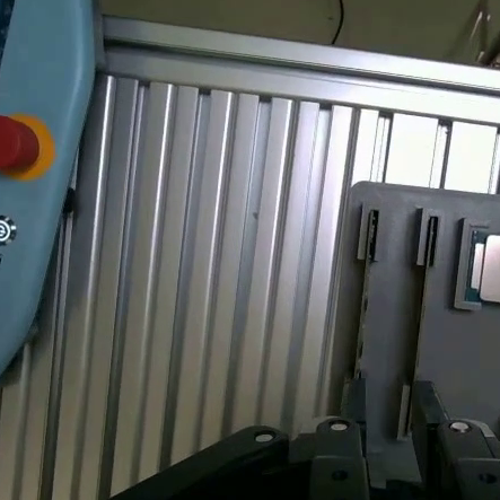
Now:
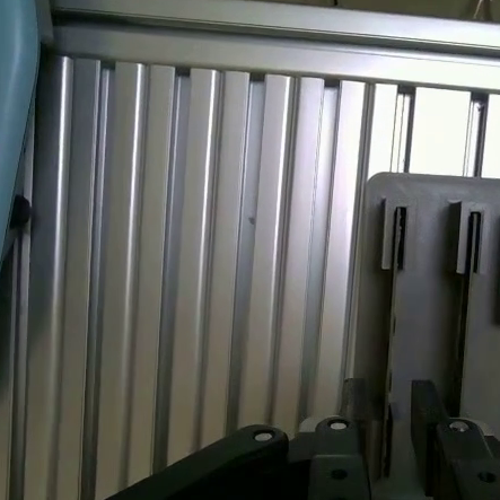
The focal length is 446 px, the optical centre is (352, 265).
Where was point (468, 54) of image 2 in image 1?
[438, 88]
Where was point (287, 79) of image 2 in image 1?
[289, 102]
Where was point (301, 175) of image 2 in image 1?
[297, 181]
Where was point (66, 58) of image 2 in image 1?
[110, 77]
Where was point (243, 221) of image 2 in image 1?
[248, 216]
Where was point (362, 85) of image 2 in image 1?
[350, 109]
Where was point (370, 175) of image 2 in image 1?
[353, 183]
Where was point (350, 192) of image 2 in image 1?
[336, 197]
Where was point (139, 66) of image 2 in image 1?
[169, 86]
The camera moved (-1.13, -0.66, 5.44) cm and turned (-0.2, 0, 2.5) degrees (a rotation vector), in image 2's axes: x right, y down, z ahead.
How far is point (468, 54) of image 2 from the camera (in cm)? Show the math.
Same point in image 1: (438, 88)
Lens distortion: small
With the camera's turn undone = (438, 88) rotated by (0.2, 0, -2.5) degrees = (430, 83)
Parallax in x = 430 - 468 = -38 px
Pixels from centre = 430 - 352 = 78 px
Depth = (focal length * move right - pixels from centre * move ahead) / parallax = (446 * (-1.13) - 78 * 5.44) / (-38) = (-503.98 - 424.32) / (-38) = -928.3 / (-38) = 24.4 cm
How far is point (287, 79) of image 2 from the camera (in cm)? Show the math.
Same point in image 1: (289, 102)
Lens distortion: small
With the camera's turn undone = (289, 102) rotated by (0.2, 0, -2.5) degrees = (282, 103)
Parallax in y = 103 - 79 = 24 px
Pixels from centre = 103 - 265 = -162 px
Depth = (focal length * move down - pixels from centre * move ahead) / parallax = (446 * (-0.66) - (-162) * 5.44) / 24 = (-294.36 - (-881.28)) / 24 = 586.92 / 24 = 24.5 cm
